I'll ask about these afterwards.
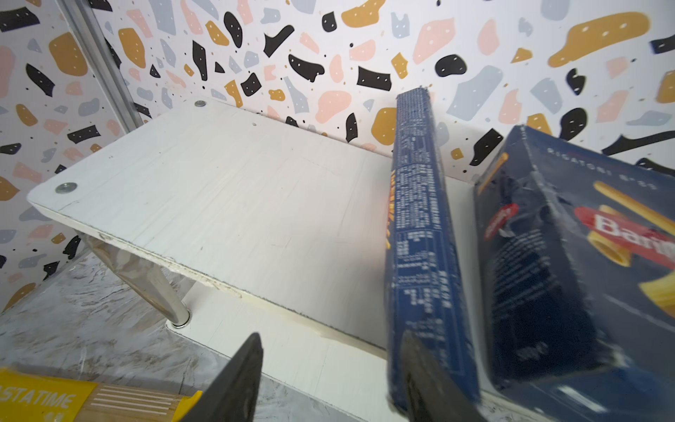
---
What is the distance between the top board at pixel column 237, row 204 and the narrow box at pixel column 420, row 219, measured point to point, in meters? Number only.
0.147
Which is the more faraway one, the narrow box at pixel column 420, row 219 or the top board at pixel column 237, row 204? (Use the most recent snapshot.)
top board
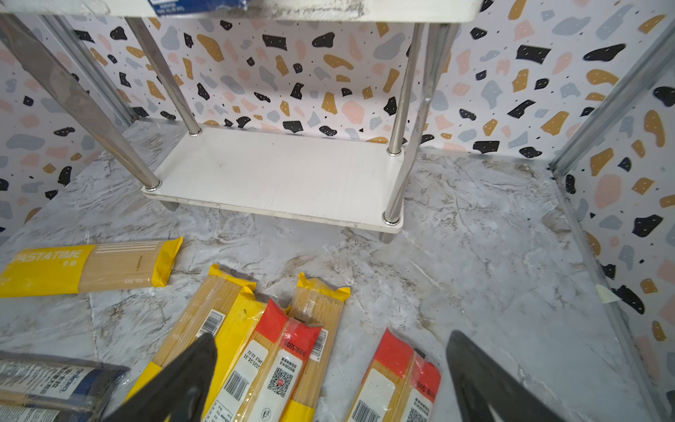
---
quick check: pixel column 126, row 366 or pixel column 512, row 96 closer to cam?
pixel column 126, row 366
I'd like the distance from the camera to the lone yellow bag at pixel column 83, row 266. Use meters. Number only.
0.414
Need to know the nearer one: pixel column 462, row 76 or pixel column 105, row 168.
pixel column 462, row 76
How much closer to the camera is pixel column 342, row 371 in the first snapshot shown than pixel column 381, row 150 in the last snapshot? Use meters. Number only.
0.113
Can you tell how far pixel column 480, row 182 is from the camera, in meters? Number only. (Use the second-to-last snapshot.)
0.236
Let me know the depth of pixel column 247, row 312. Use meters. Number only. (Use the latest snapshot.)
0.355
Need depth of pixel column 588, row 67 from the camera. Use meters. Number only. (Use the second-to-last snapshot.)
0.264
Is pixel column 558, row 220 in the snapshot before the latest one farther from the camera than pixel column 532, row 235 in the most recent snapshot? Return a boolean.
false
